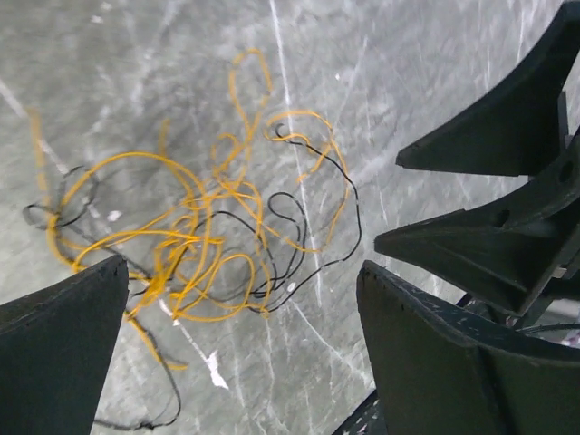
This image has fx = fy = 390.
the surface at (12, 237) distance from lens: 21.6 centimeters.
the surface at (127, 321) or the surface at (294, 48) farther away: The surface at (294, 48).
farther object (the surface at (343, 64) | the surface at (376, 342)): The surface at (343, 64).
depth to the surface at (318, 189): 31.7 centimeters.
Distance (the surface at (376, 342), the surface at (12, 237)): 21.3 centimeters.
straight-line distance the surface at (198, 359) to the surface at (343, 64): 25.5 centimeters.
